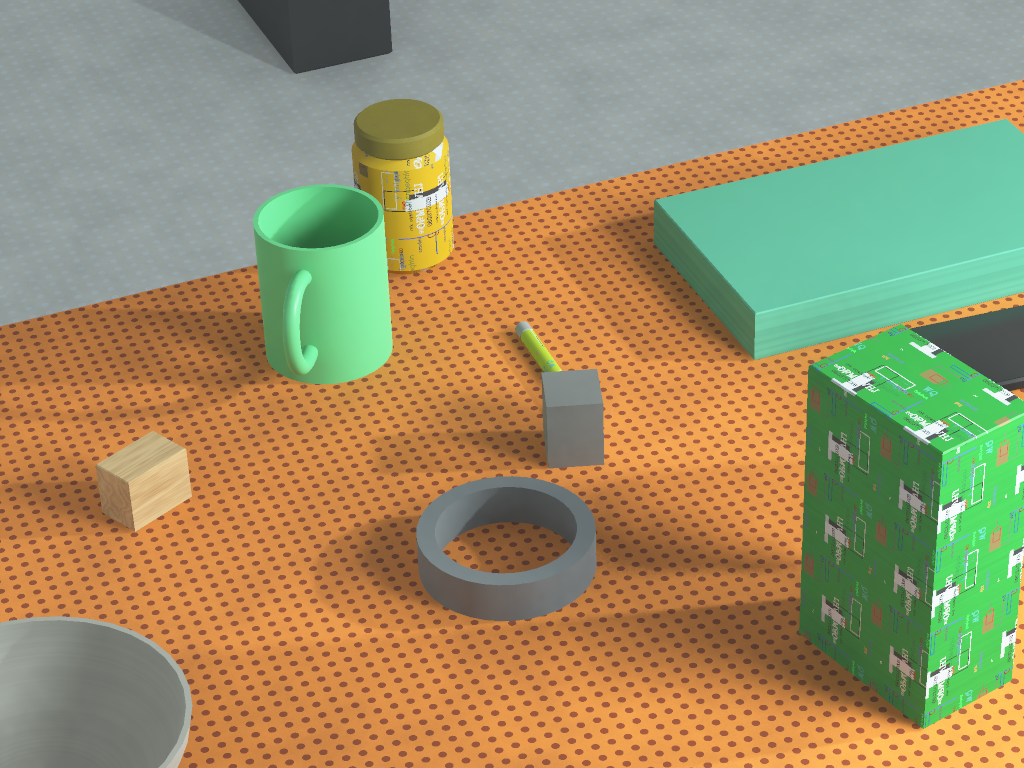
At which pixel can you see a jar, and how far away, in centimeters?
[407, 180], 166.1 centimeters

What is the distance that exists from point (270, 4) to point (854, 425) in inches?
85.38

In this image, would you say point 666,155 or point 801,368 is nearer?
point 801,368

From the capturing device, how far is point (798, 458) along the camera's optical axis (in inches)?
60.19

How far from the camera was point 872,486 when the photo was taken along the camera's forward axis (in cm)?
129.8

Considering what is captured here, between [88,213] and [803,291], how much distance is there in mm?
1604

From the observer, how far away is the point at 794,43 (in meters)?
3.359

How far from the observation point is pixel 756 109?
10.568 ft

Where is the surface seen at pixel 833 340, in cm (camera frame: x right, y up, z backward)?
(19.3, 2.6, -162.8)

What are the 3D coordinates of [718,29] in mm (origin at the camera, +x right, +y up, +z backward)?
(259, 445, -3397)

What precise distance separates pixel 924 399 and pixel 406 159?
0.482 meters

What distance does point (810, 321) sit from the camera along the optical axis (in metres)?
1.612

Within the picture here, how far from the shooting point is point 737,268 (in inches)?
64.39

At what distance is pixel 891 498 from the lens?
4.228 feet

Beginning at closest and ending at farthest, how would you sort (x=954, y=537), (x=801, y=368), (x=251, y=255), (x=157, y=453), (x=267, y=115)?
(x=954, y=537)
(x=157, y=453)
(x=801, y=368)
(x=251, y=255)
(x=267, y=115)

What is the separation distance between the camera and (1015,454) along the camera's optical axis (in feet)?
4.189

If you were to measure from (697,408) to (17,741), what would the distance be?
17.79 inches

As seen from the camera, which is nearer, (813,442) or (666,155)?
(813,442)
